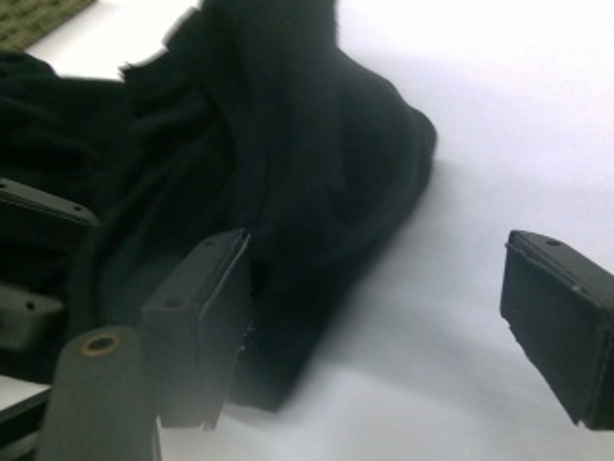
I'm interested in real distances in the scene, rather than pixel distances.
How far are the point at (213, 196) and the point at (455, 277) from each other? Reply in plain English. Around 9.8 cm, point to point.
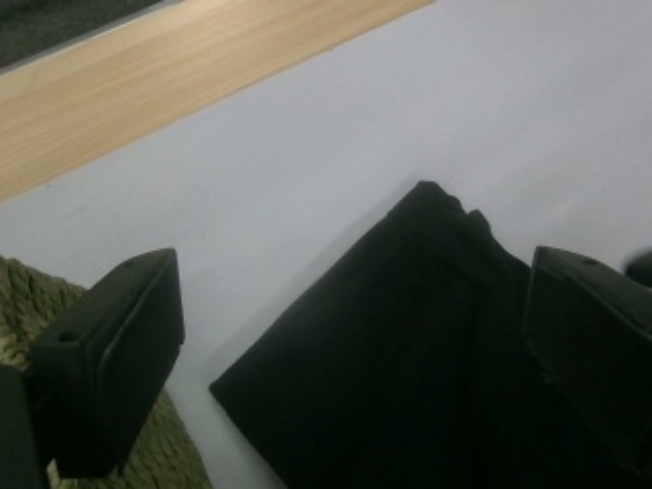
How far are the point at (314, 194) and the point at (561, 263) from each other? Reply in plain English. Around 19.5 cm, point to point.
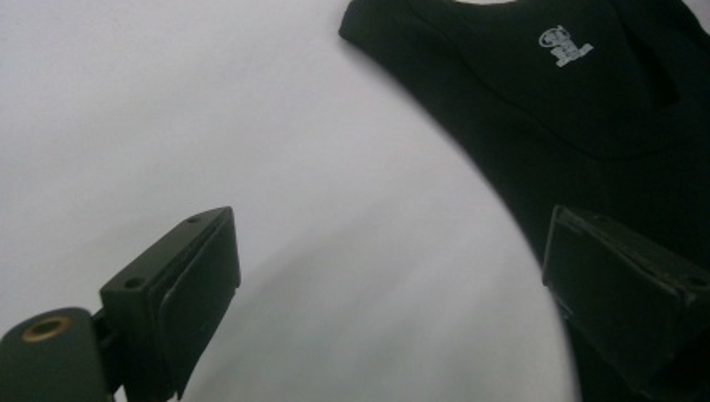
How far are the point at (529, 240) and the point at (61, 25) from each other? Reply in plain English. Around 22.5 cm, point to point.
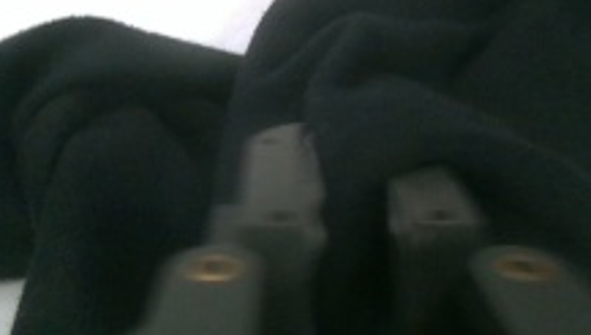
How far are the point at (12, 290) and the point at (448, 42) from each other? Reply in plain English. Around 11.7 cm, point to point.
